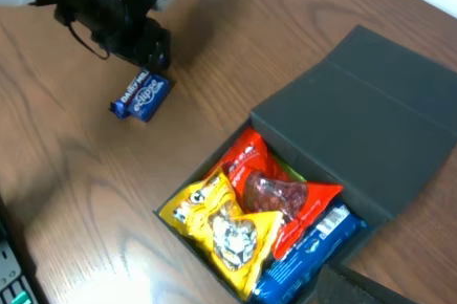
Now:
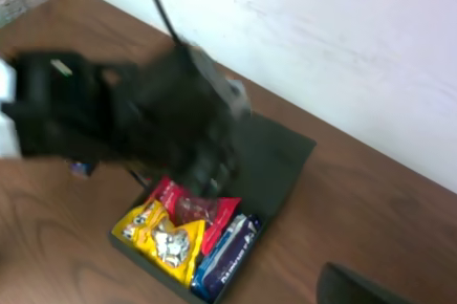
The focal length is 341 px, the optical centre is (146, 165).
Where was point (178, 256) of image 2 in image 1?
[240, 255]
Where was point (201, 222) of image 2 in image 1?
[278, 215]
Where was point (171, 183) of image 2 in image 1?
[244, 151]
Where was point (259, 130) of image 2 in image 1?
[396, 72]
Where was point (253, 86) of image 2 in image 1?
out of view
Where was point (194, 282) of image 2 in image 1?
[257, 292]
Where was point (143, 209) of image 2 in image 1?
[203, 184]
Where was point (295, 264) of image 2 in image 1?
[414, 283]
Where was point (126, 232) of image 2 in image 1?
[179, 211]
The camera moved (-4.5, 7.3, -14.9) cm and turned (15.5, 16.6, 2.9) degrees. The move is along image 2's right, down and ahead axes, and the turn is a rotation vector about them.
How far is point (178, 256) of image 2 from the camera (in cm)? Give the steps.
Match in image 1: (240, 255)
Lens distortion: small
With the camera's turn undone = (240, 255) rotated by (-15.5, -16.6, -2.9) degrees = (150, 355)
Parallax in y = 355 - 256 = 99 px
Pixels from centre = 355 - 165 = 190 px
Depth = (focal length * move down - pixels from centre * move ahead) / parallax = (341 * 7.3 - 190 * (-14.9)) / 99 = (2489.3 - (-2831)) / 99 = 5320.3 / 99 = 53.7 cm
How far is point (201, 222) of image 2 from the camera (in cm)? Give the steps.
Match in image 1: (278, 215)
Lens distortion: small
With the camera's turn undone = (278, 215) rotated by (-15.5, -16.6, -2.9) degrees = (183, 304)
Parallax in y = 304 - 222 = 82 px
Pixels from centre = 304 - 165 = 139 px
Depth = (focal length * move down - pixels from centre * move ahead) / parallax = (341 * 7.3 - 139 * (-14.9)) / 82 = (2489.3 - (-2071.1)) / 82 = 4560.4 / 82 = 55.6 cm
